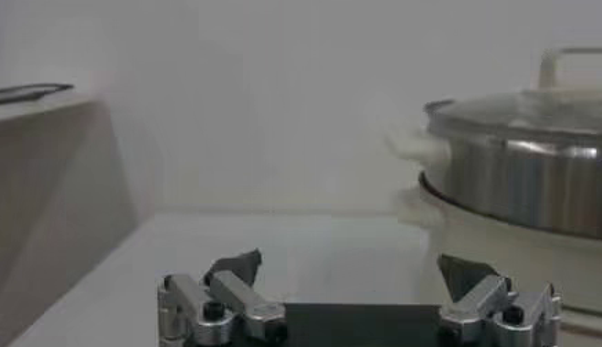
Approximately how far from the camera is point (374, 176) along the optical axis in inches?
30.08

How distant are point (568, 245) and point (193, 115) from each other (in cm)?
59.5

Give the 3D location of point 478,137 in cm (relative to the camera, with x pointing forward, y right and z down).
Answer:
(34.6, 13.9, -2.8)

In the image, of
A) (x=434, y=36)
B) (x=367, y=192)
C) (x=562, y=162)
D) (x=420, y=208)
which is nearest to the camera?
(x=562, y=162)

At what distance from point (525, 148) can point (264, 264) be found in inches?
14.97

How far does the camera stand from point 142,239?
0.682 m

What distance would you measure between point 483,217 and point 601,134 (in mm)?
102

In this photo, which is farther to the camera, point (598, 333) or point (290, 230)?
point (290, 230)

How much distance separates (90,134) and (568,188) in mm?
716

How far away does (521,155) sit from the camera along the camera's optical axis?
1.055ft

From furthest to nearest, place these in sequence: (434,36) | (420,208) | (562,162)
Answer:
(434,36) > (420,208) > (562,162)

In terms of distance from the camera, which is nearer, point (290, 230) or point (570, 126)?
point (570, 126)

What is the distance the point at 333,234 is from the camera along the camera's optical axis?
693mm

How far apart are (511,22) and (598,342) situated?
537mm

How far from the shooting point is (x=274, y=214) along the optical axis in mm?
770

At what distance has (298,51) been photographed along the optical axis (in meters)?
0.718

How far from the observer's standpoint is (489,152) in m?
0.340

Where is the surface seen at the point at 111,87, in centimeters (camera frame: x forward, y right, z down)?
(75.1, -30.6, -13.9)

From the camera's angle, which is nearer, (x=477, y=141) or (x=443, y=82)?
(x=477, y=141)

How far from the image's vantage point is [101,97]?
0.756 m

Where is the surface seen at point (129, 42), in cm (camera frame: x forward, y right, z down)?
(73.0, -27.2, -20.8)

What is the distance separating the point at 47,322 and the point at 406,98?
1.846 feet

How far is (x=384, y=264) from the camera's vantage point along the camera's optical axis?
598mm
